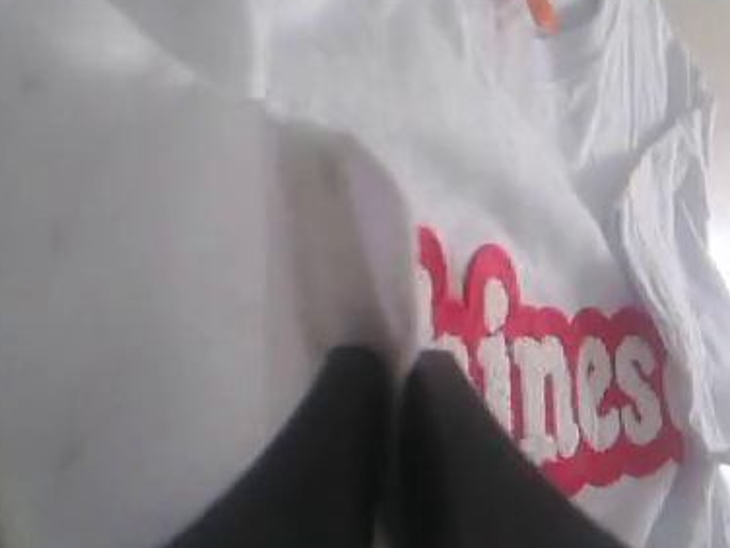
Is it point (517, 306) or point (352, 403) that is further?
point (517, 306)

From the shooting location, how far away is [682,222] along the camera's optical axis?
0.484 m

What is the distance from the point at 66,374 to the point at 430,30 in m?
0.157

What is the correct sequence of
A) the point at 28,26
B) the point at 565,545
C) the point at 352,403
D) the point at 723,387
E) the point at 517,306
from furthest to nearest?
the point at 723,387 → the point at 517,306 → the point at 28,26 → the point at 352,403 → the point at 565,545

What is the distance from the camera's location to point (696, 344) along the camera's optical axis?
433 mm

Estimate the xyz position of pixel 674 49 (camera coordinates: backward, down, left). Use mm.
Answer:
(-500, -120, -166)

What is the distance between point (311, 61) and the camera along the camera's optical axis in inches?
9.20

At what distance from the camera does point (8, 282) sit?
0.165 m

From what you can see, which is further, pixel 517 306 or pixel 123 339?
pixel 517 306

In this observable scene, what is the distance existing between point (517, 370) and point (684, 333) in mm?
129

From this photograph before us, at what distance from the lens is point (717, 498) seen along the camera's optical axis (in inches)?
18.39

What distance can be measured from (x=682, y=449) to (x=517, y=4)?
21.6 cm

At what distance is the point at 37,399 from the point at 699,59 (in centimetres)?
51.0

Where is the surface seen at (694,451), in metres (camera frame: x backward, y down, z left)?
(-0.430, 0.080, -0.148)

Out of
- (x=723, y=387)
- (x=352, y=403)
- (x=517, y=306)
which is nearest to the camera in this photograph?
(x=352, y=403)

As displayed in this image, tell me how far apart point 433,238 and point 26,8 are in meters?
0.142

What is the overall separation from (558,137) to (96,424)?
23.9cm

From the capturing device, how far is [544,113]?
0.353m

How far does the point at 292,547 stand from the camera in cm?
7.9

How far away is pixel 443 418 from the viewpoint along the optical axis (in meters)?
0.105

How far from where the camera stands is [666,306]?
41.0 cm

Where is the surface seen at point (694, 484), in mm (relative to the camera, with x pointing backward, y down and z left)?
(-431, 94, -148)

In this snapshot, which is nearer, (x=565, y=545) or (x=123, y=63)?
(x=565, y=545)
